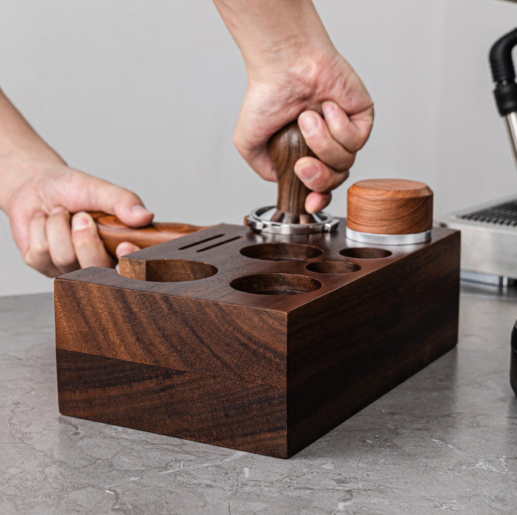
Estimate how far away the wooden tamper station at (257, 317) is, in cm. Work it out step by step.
Endpoints: (53, 297), (456, 345)
Physical span ≈ 24.9 cm
Span in pixels = sqrt((456 - 53)^2 + (345 - 297)^2) = 406 px
Focal length ≈ 1940 px
Distance = focal length * physical span / span in pixels = 1940 * 24.9 / 406 = 119.0 cm
